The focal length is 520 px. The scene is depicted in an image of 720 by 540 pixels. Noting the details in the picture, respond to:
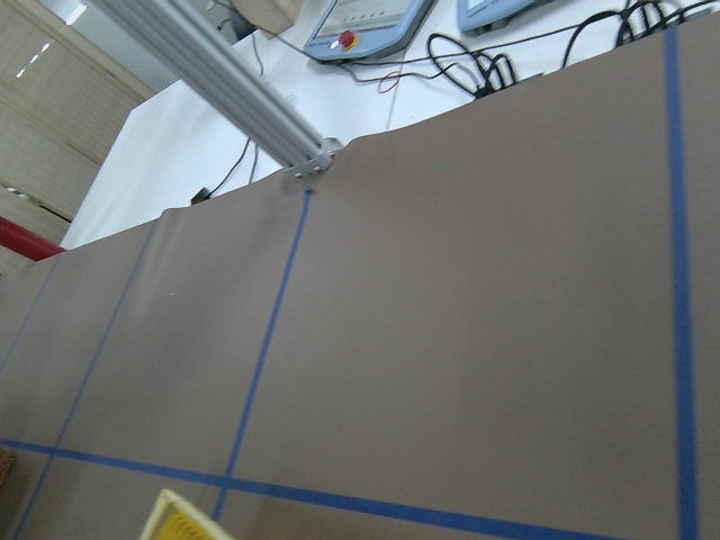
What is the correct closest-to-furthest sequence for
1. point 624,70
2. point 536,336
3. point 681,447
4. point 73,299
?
point 681,447 < point 536,336 < point 624,70 < point 73,299

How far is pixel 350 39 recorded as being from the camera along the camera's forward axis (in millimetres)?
880

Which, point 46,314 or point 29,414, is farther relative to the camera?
point 46,314

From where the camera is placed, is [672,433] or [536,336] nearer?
[672,433]

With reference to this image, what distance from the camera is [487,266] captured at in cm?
42.3

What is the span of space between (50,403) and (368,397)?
0.52m

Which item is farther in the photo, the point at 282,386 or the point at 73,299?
the point at 73,299

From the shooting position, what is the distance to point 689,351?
0.32 metres

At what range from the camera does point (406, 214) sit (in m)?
0.50

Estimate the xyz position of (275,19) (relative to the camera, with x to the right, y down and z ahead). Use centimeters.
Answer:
(-17.8, -51.9, 108.1)

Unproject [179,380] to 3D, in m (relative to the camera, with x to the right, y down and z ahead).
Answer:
(-0.199, 0.124, 0.572)

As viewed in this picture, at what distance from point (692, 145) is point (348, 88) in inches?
22.81

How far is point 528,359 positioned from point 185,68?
0.45 m

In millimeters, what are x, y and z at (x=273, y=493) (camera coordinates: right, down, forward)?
(-72, 187, 430)

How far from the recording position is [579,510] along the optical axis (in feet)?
1.02

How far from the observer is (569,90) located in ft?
1.49

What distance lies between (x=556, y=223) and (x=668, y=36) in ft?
0.60

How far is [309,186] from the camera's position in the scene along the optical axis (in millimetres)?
616

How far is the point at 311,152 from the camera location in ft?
1.89

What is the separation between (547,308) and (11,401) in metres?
0.77

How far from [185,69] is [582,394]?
49.3cm

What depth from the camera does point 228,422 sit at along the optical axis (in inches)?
19.72

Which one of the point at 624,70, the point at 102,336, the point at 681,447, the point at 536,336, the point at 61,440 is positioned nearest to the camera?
the point at 681,447
